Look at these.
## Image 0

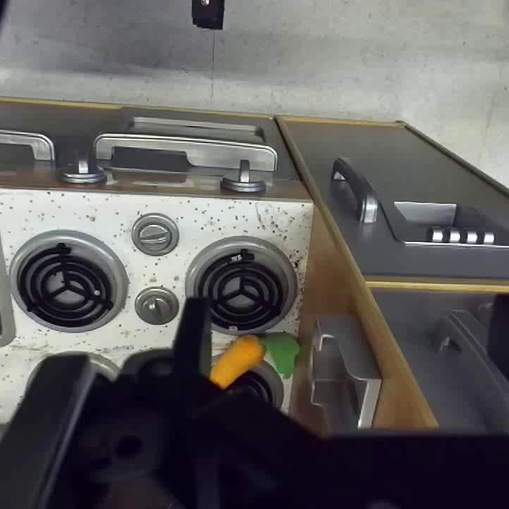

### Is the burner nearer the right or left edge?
Left

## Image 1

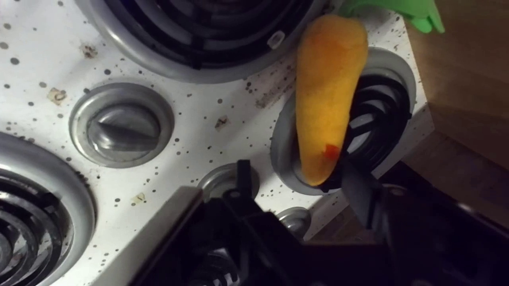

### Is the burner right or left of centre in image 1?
Right

